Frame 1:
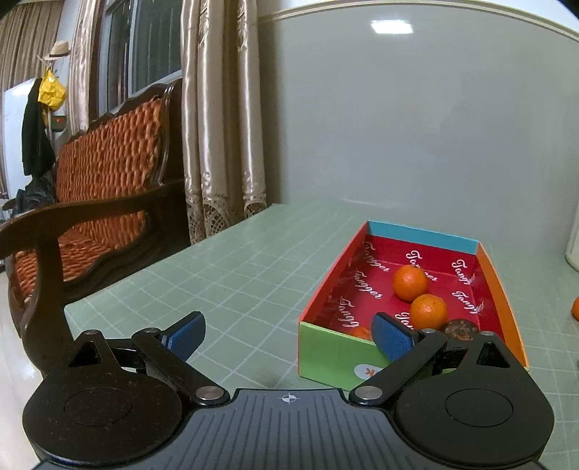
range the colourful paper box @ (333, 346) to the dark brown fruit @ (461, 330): 12.4 cm
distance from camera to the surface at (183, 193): 71.2 cm
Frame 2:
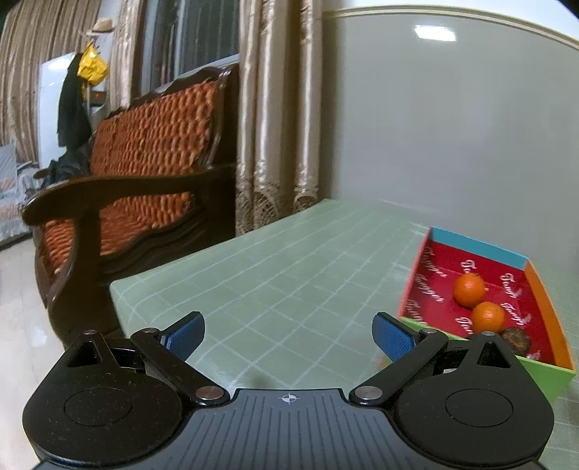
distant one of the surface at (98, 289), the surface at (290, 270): the surface at (98, 289)
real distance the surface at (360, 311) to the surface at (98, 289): 56.3 cm
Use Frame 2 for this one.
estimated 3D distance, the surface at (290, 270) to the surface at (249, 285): 5.9 cm
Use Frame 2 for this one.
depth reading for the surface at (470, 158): 46.9 cm
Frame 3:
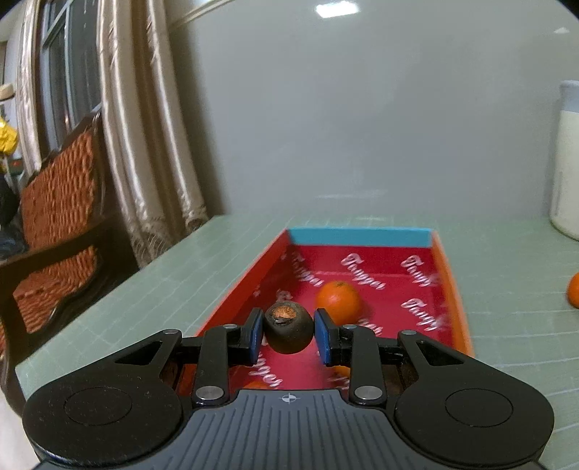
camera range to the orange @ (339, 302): 21.6 cm
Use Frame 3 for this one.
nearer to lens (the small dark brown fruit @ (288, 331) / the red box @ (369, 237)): the small dark brown fruit
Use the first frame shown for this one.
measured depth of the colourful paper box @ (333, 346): 16.4 cm
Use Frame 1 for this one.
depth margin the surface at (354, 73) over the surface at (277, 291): 19.8 cm
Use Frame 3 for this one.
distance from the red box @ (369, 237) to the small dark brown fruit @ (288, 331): 18.1 cm
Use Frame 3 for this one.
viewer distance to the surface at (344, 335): 10.3 cm
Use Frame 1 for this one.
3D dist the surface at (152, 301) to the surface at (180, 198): 49.4 cm
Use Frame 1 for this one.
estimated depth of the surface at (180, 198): 71.1 cm
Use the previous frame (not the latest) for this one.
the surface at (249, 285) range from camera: 30.1 cm
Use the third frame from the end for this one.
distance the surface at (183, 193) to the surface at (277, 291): 53.3 cm
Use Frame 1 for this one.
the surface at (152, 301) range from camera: 28.4 cm
